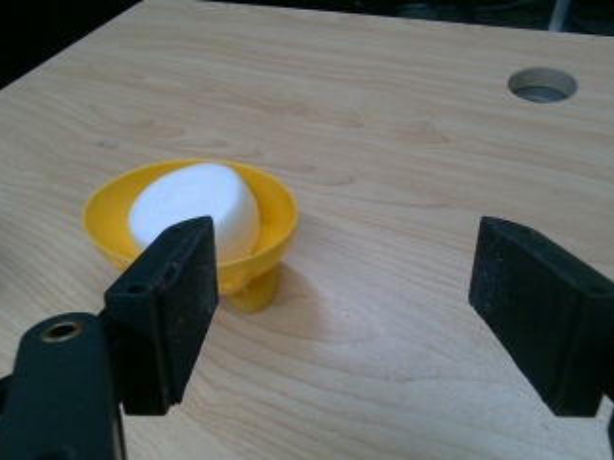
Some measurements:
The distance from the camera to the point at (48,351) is 6.1 cm.
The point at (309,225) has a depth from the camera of 27.4 cm.
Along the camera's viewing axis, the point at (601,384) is 7.1 cm out.
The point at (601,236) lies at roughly 23.2 cm from the camera.
